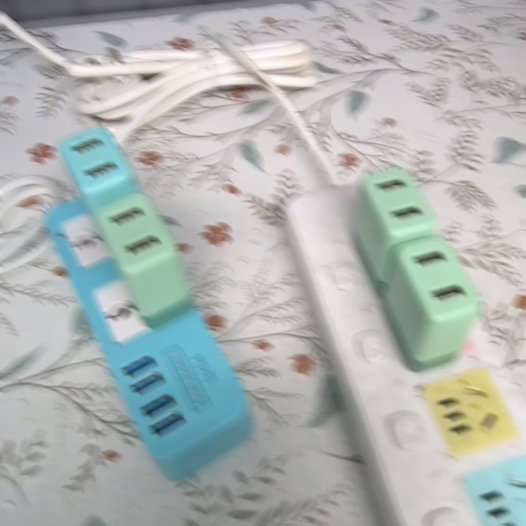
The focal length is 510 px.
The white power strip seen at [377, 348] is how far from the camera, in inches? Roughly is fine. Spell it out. ten inches
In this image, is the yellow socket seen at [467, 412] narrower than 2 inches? yes
